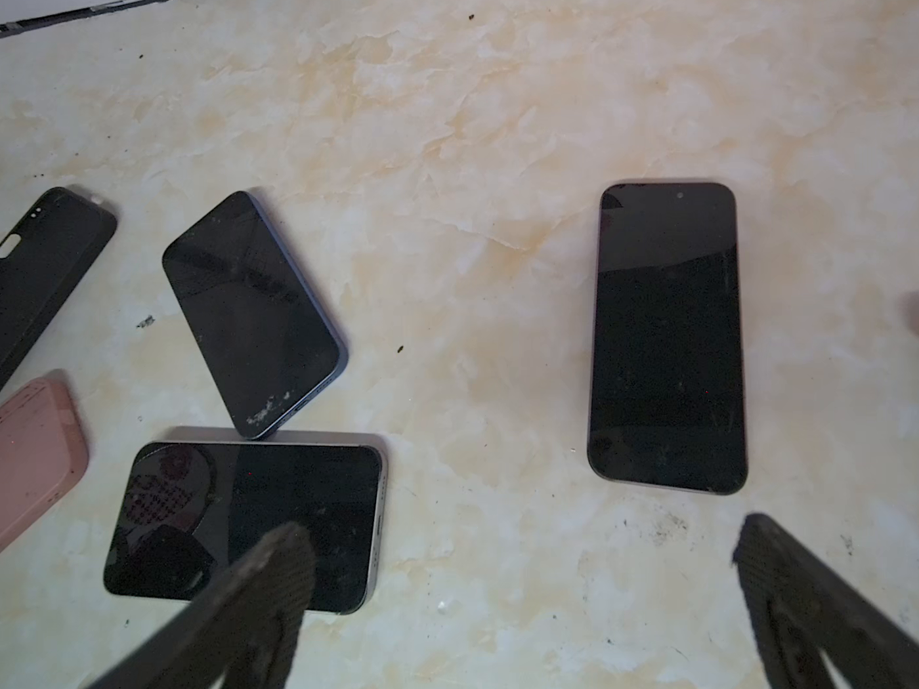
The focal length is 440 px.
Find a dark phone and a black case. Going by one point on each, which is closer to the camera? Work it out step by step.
Dark phone: at (666, 337), depth ≈ 21.8 cm
Black case: at (4, 305), depth ≈ 30.9 cm
Compare the depths: 21.8 < 30.9
Answer: dark phone
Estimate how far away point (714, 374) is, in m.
0.208
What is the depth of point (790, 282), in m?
0.224
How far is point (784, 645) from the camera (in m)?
0.080
